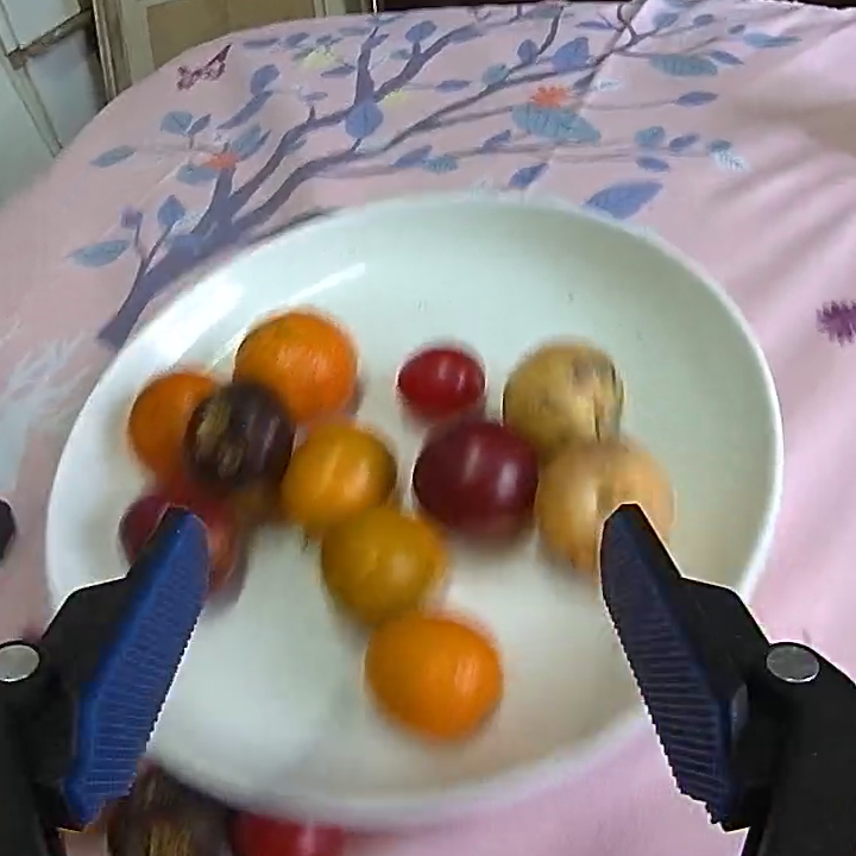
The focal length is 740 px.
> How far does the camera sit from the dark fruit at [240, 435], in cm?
22.3 cm
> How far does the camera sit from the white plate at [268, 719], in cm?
19.7 cm
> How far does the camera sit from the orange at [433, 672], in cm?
17.1 cm
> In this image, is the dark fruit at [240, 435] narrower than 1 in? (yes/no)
No
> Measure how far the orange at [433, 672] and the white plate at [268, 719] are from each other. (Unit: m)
0.063 m
